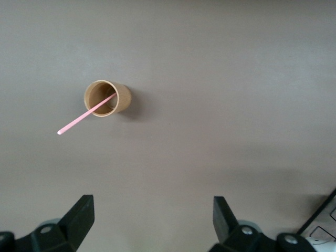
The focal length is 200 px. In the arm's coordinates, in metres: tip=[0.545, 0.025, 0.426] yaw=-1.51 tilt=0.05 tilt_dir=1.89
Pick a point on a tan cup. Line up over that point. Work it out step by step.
Tan cup: pixel (124, 97)
Going straight down, the gripper lands at: (170, 128)
Offset right in the image: about -0.112 m
Offset up in the image: about 0.088 m
Image right, in the arm's axes = (cos(yaw), sin(yaw)) = (cos(-1.51), sin(-1.51)) = (0.061, -0.998)
Image up, in the arm's axes = (-sin(yaw), cos(yaw)) = (0.998, 0.061)
Move = offset right * image right + offset up * image up = -0.112 * (0.061, -0.998) + 0.088 * (0.998, 0.061) = (0.081, 0.117) m
Goal = tip + move = (0.545, 0.025) + (0.081, 0.117) = (0.626, 0.142) m
Length of the move = sqrt(0.081^2 + 0.117^2) = 0.142 m
Lined up before the move (within 0.02 m)? 0.142 >= 0.02, so no
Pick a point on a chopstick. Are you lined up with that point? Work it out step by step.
Chopstick: pixel (76, 120)
Going straight down, the gripper lands at: (170, 128)
Offset right in the image: about -0.193 m
Offset up in the image: about 0.040 m
Image right, in the arm's axes = (cos(yaw), sin(yaw)) = (cos(-1.51), sin(-1.51)) = (0.061, -0.998)
Image up, in the arm's axes = (-sin(yaw), cos(yaw)) = (0.998, 0.061)
Move = offset right * image right + offset up * image up = -0.193 * (0.061, -0.998) + 0.040 * (0.998, 0.061) = (0.028, 0.195) m
Goal = tip + move = (0.545, 0.025) + (0.028, 0.195) = (0.573, 0.220) m
Length of the move = sqrt(0.028^2 + 0.195^2) = 0.197 m
Lined up (within 0.02 m)? 0.197 >= 0.02, so no
